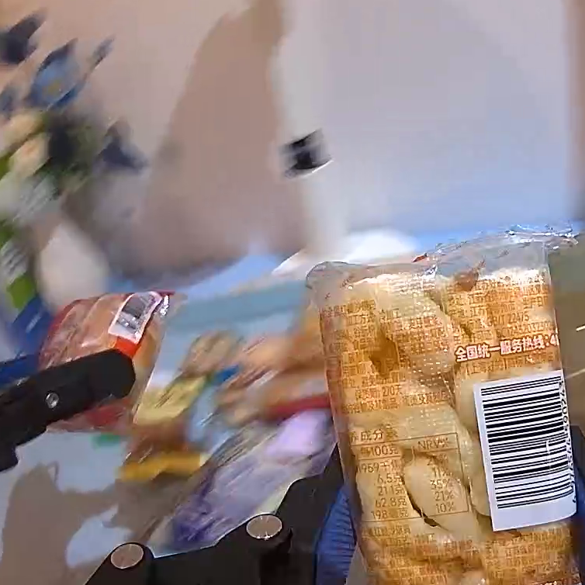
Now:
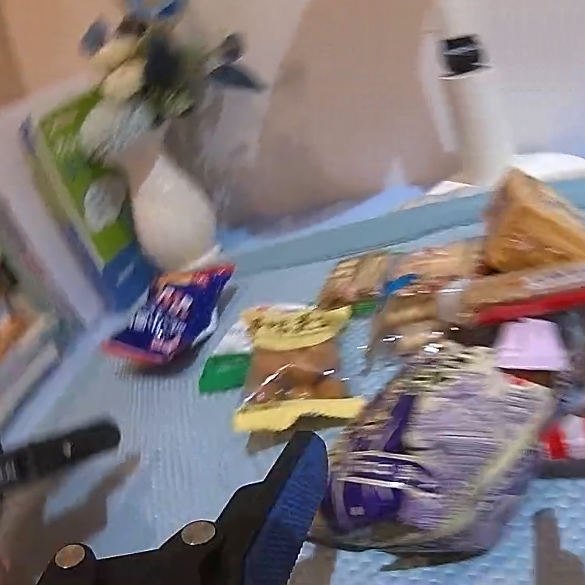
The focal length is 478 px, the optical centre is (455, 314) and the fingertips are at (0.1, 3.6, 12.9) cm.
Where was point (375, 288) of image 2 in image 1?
[219, 367]
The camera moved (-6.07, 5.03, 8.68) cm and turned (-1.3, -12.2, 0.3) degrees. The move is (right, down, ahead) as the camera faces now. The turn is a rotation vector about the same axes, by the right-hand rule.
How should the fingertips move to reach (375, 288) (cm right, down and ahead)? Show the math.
In image 1: (219, 367)
Lens distortion: too large to triangulate
Depth ≈ 29.0 cm
Right of the camera = (x − centre x) × depth ÷ focal length = (375 − 455) × 29.0 ÷ 478 = -4.9 cm
Down from the camera = (y − centre y) × depth ÷ focal length = (288 − 314) × 29.0 ÷ 478 = -1.6 cm
Offset = (right, down, depth) − fingertips = (-4.9, -1.6, 29.0) − (0.1, 3.6, 12.9) = (-5.0, -5.2, 16.1) cm
If I closed now, would that point be between the fingertips? no
